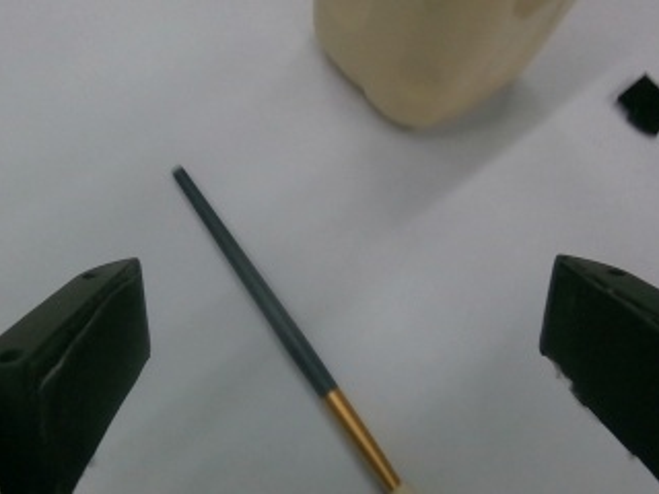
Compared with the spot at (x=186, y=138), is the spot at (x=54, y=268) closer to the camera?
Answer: yes
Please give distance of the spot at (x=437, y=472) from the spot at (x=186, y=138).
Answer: about 160 mm
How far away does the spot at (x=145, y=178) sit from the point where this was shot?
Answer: about 178 mm
